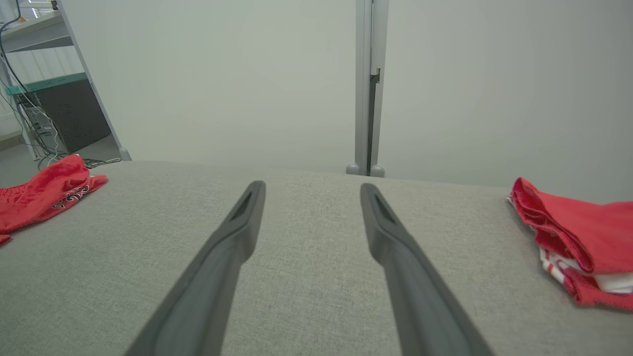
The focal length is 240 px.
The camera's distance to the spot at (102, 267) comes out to 26.1 cm.
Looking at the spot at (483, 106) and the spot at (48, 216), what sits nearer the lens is the spot at (48, 216).
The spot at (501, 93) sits 52.3 cm from the camera.
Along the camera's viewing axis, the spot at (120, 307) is 21.8 cm out.
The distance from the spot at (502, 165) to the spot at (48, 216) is 92.5 cm.
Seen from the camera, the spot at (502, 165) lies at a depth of 59.6 cm.
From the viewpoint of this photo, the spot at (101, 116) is 197.1 cm away.
